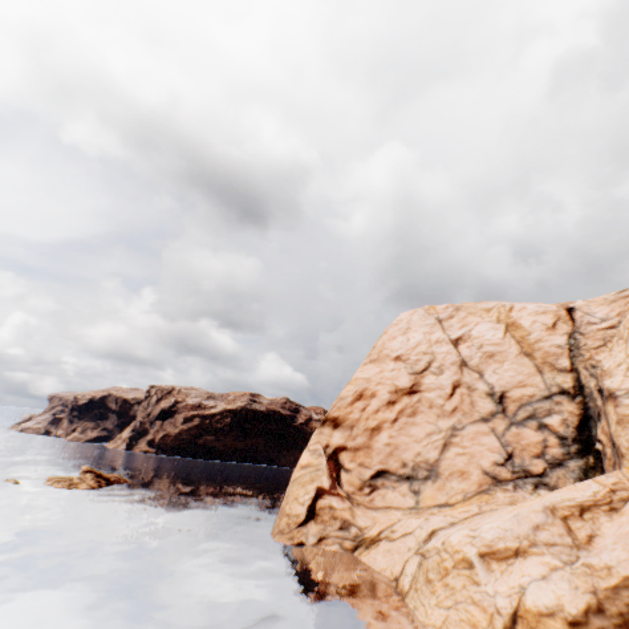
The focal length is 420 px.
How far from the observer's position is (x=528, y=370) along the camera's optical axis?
4384 cm

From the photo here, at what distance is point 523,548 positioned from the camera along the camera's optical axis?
2083cm

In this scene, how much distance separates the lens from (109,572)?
25567 millimetres

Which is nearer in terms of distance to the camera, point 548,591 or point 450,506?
point 548,591

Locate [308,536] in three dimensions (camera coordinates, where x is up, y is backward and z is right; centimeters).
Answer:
(-1909, -3548, -43)

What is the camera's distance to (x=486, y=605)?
19.3 m

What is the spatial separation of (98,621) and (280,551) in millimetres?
15491

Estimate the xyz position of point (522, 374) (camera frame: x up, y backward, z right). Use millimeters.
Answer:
(-6644, -44132, 22243)

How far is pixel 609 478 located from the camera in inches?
986

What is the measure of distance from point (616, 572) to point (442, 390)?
30611mm

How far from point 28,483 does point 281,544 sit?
111 feet

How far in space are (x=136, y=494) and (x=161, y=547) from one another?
21.0 metres

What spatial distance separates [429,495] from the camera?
4068 centimetres

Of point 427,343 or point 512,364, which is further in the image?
point 427,343

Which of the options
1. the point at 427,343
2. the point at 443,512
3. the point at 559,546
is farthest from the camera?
the point at 427,343

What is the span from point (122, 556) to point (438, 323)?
4235cm

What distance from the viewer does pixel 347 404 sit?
49860 mm

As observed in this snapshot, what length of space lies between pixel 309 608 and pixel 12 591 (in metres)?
15.5

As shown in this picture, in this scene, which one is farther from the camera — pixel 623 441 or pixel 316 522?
pixel 316 522

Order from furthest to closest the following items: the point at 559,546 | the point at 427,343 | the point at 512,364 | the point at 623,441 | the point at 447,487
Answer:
the point at 427,343 → the point at 512,364 → the point at 447,487 → the point at 623,441 → the point at 559,546

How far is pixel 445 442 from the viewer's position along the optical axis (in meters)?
43.3

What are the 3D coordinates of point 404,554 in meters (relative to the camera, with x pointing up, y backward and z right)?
(-17.35, -29.60, 6.50)

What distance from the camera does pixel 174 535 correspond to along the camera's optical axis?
34427 millimetres
